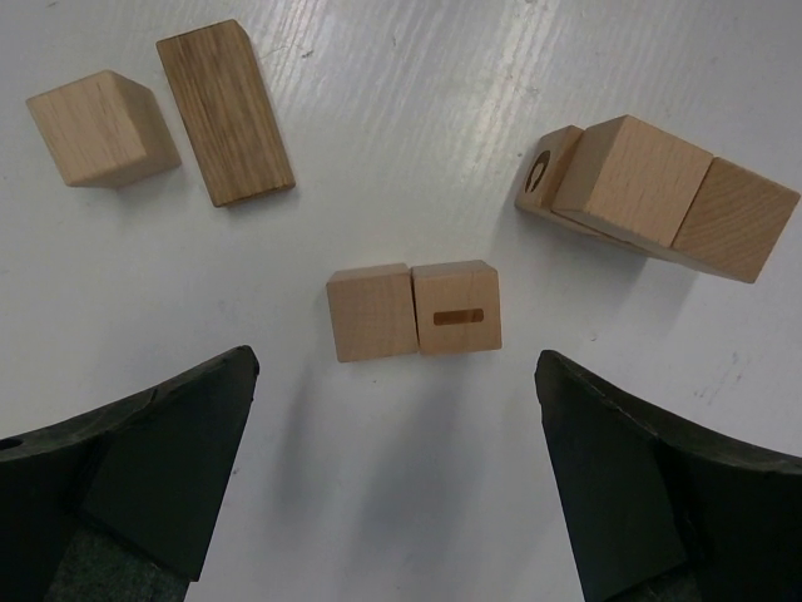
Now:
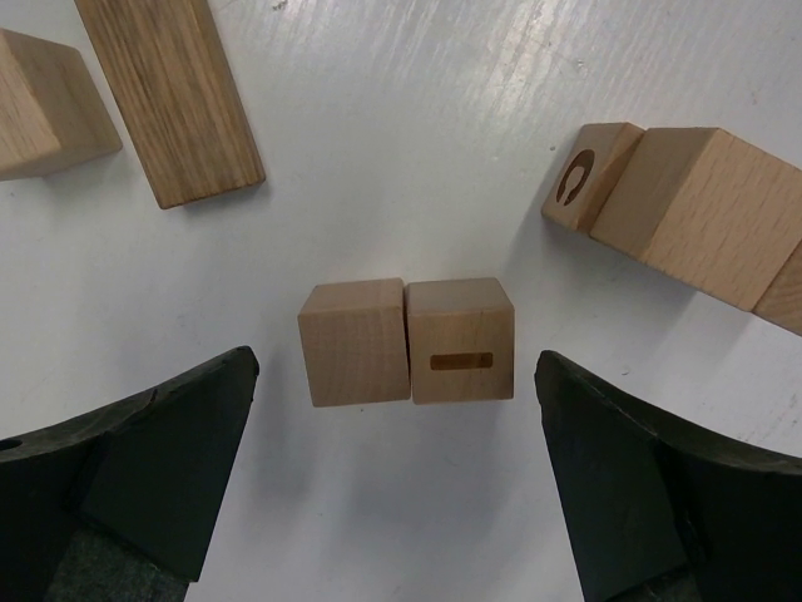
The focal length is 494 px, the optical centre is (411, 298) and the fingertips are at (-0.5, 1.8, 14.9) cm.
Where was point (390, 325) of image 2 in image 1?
[400, 289]
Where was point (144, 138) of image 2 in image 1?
[205, 152]
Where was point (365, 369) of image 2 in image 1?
[380, 326]
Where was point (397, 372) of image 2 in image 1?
[406, 328]
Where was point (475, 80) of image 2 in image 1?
[457, 105]
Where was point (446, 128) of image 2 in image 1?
[437, 141]
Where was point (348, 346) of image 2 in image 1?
[367, 308]
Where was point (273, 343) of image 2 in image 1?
[297, 323]
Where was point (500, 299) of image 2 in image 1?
[486, 267]
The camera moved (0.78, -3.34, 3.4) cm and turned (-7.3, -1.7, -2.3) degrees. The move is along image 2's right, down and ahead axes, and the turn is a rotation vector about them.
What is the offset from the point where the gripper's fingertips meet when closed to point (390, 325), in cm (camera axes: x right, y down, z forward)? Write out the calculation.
Match in image 1: (400, 289)
Lens distortion: small
Corrected for the turn = (400, 289) rotated by (7.3, 1.7, 2.3) degrees = (416, 225)
Shift in y = 225 - 325 = -100 px
Pixels from centre = 225 - 298 = -73 px
Depth = (focal length * move down - pixels from centre * move ahead) / shift = (494 * (-3.34) - (-73) * 3.4) / (-100) = (-1649.96 - (-248.2)) / (-100) = -1401.76 / (-100) = 14.0 cm
Right of the camera = (x - centre x) * depth / focal length = (390 - 411) * 14.0 / 494 = -0.6 cm
Down from the camera = (y - centre y) * depth / focal length = (325 - 298) * 14.0 / 494 = 0.8 cm
From the fingertips = (right, down, depth) - fingertips = (-0.6, 0.8, 14.0) - (-0.5, 1.8, 14.9) = (-0.1, -1.0, -0.9) cm
Is that point where the fingertips would close? maybe
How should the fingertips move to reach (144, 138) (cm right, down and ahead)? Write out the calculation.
Match in image 1: (205, 152)
Lens distortion: small
Corrected for the turn = (205, 152) rotated by (7.3, 1.7, 2.3) degrees = (220, 74)
Shift in x = 220 - 144 = 76 px
Pixels from centre = 220 - 411 = -191 px
Depth = (focal length * move right - pixels from centre * move ahead) / shift = (494 * 0.78 - (-191) * 3.4) / 76 = (385.32 - (-649.4)) / 76 = 1034.72 / 76 = 13.6 cm
Right of the camera = (x - centre x) * depth / focal length = (144 - 411) * 13.6 / 494 = -7.4 cm
Down from the camera = (y - centre y) * depth / focal length = (138 - 298) * 13.6 / 494 = -4.4 cm
From the fingertips = (right, down, depth) - fingertips = (-7.4, -4.4, 13.6) - (-0.5, 1.8, 14.9) = (-6.9, -6.2, -1.3) cm
Is that point where the fingertips would close? no
